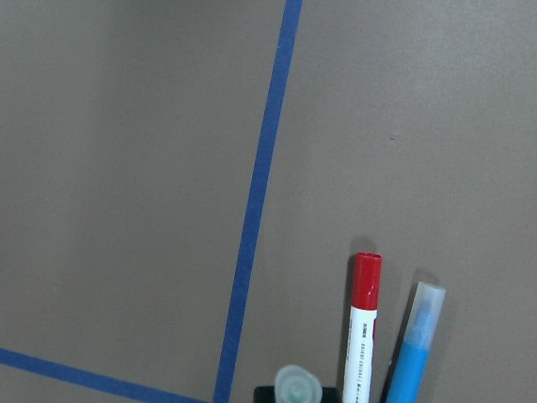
For a person standing where the camera is and facing the same way, which hand, right or left, is nearer to the red cap located at (368,262)?
right
After a quarter turn to the right, which edge would the red cap located at (368,262) be closer to, the top or bottom?
bottom
